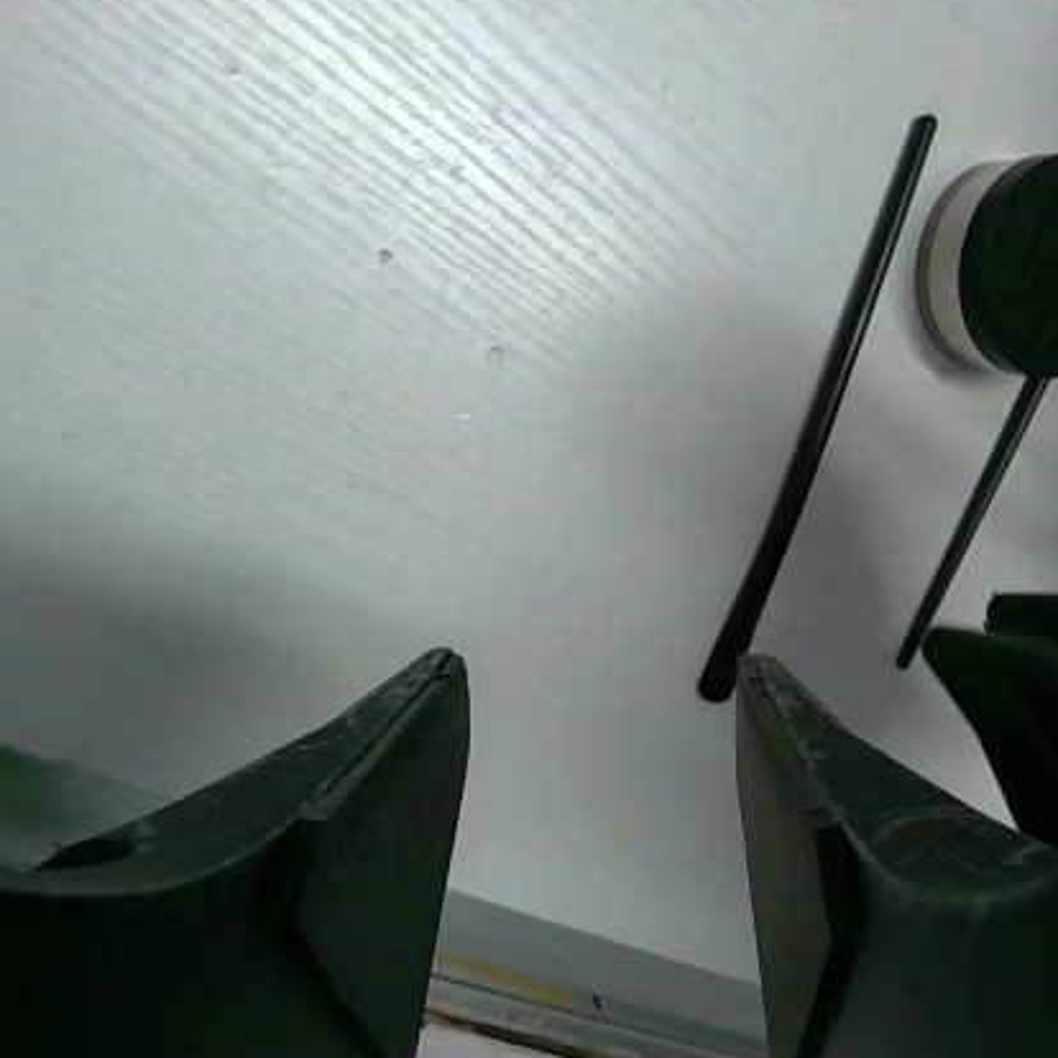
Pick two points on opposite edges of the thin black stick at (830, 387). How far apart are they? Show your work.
Actual size ≈ 17.7 cm
Edge pixels: (711, 701), (933, 118)
Apparent size = sqrt((933 - 711)^2 + (701 - 118)^2) = 624 px
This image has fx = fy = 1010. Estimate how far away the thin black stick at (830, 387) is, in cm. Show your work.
Distance from the camera = focal length * actual size / apparent size = 1010 * 17.7 / 624 = 28.6 cm
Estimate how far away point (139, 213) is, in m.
0.206
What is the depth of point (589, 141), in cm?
24.2
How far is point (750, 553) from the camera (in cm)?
29.3
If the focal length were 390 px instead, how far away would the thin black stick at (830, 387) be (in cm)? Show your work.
Distance from the camera = focal length * actual size / apparent size = 390 * 17.7 / 624 = 11.1 cm
